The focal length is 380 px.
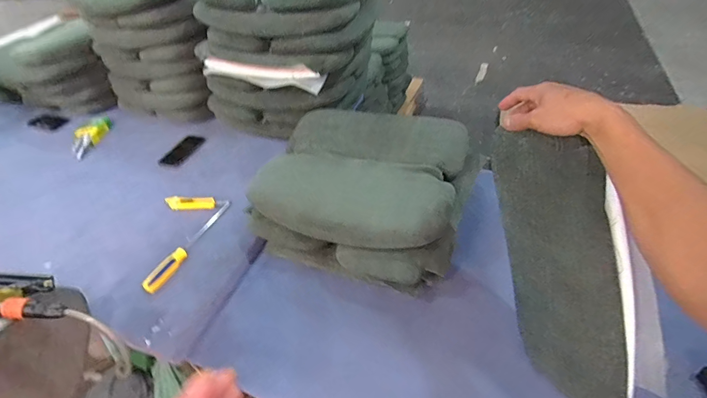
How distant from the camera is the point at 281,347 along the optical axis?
768 millimetres

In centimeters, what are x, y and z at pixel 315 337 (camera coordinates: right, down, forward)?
(-7.7, 28.1, 77.8)

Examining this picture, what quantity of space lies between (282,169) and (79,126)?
0.982 meters

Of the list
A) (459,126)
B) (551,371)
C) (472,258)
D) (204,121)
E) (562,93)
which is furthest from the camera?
(204,121)

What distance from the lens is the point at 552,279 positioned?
55.9cm

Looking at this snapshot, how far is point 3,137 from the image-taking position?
1.455 m

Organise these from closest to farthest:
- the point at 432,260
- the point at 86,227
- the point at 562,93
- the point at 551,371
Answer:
the point at 562,93
the point at 551,371
the point at 432,260
the point at 86,227

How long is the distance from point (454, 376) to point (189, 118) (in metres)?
1.189

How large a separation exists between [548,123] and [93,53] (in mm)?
1546

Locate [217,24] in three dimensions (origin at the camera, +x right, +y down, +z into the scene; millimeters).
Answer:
(-374, -481, 1053)

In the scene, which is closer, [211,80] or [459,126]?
[459,126]

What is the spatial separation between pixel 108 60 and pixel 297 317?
1.183 metres

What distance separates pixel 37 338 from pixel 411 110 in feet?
8.138

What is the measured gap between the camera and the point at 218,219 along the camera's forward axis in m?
1.001

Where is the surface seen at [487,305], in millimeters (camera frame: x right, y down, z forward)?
(281, 222, 802)

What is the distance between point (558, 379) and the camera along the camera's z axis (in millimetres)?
597

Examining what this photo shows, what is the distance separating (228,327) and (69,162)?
35.49 inches

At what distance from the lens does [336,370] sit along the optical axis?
735 millimetres

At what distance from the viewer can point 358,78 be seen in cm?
126.8

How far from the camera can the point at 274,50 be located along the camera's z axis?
1.046 meters

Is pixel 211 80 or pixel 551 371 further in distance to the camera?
pixel 211 80

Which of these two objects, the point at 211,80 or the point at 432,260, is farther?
the point at 211,80

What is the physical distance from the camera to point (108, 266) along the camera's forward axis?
0.936m
